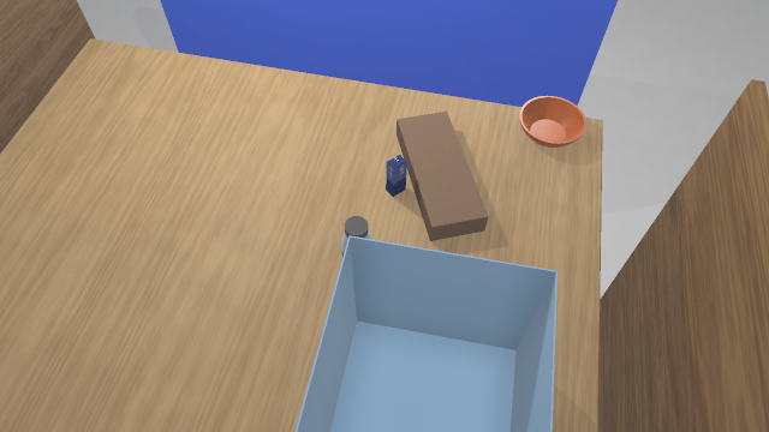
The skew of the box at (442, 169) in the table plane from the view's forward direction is 13°.
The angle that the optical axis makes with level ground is 55°.
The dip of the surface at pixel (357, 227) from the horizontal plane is 1°.
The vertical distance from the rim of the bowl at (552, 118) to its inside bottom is 3cm.
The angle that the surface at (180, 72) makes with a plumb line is 90°.
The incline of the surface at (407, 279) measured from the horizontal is 90°.
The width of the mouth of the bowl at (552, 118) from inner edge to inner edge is 10cm.
